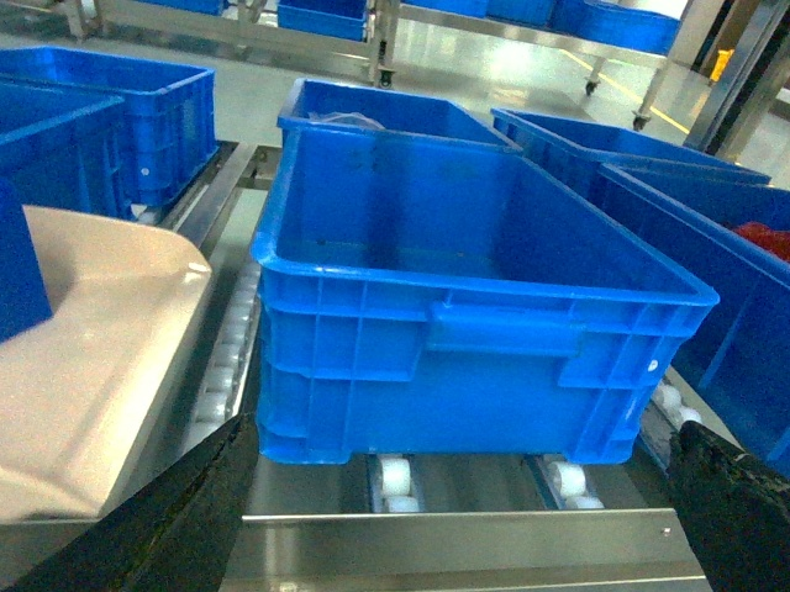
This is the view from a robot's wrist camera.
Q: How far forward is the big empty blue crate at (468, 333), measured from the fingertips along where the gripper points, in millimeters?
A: 190 millimeters
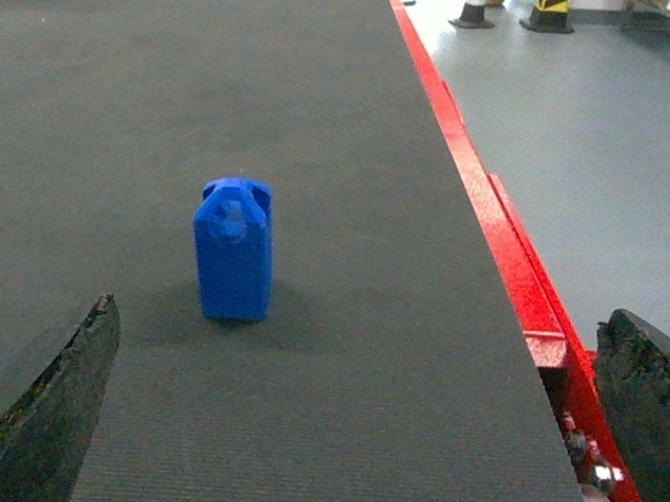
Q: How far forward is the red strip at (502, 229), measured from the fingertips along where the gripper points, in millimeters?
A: 331 millimeters
